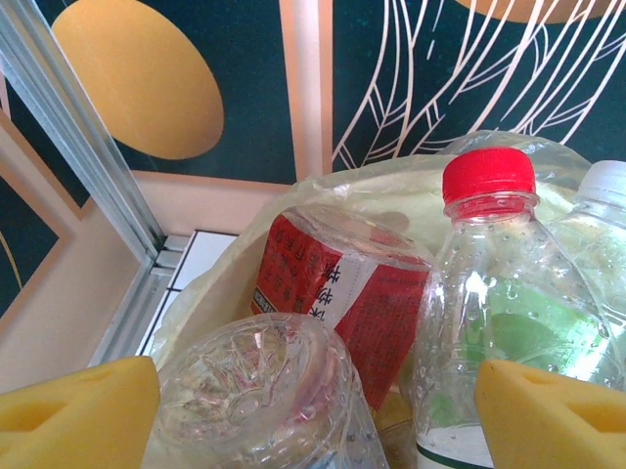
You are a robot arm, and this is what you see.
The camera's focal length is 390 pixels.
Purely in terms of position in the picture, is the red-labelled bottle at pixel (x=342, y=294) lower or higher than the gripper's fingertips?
higher
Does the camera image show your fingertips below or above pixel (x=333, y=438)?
above
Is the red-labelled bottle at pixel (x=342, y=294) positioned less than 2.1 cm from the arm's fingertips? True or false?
false
